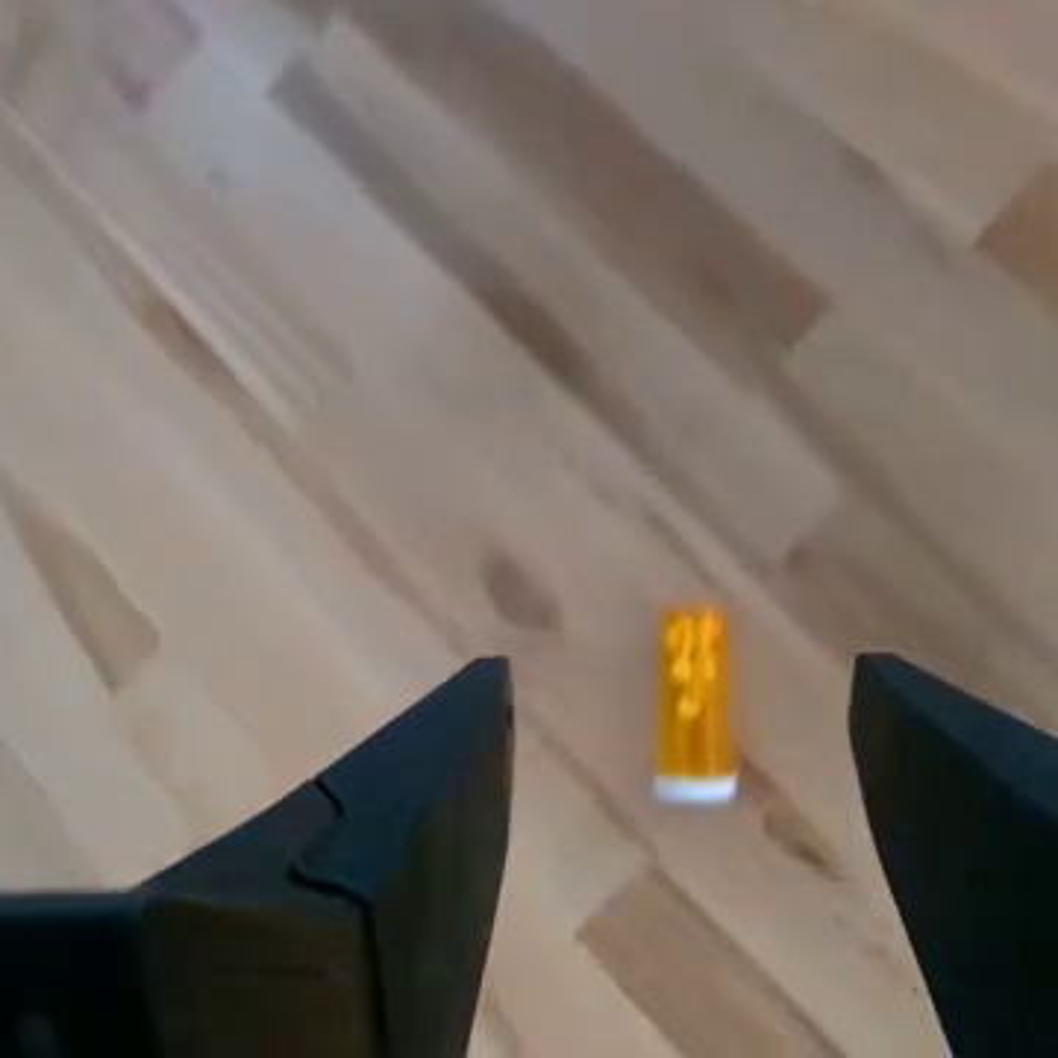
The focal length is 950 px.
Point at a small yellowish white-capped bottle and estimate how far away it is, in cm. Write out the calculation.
Position in the image: (695, 780)
Edges: (696, 606), (696, 803)
Apparent size = 803 - 606 = 197 px
Actual size ~ 6.6 cm
Distance = focal length * actual size / apparent size = 950 * 6.6 / 197 = 31.8 cm
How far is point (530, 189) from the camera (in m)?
0.36
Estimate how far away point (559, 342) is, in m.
0.35
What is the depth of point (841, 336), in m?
0.33
